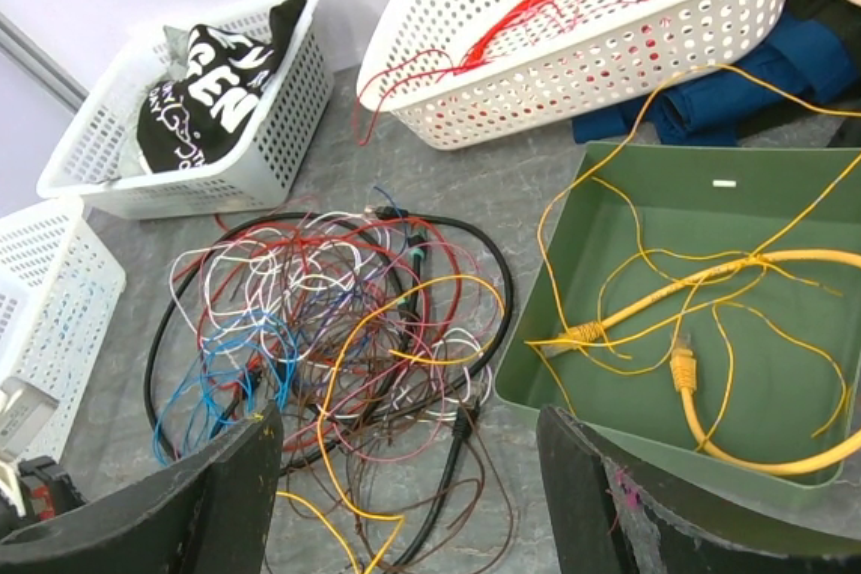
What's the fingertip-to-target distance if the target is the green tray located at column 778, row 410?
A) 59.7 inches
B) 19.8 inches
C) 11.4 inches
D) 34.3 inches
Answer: C
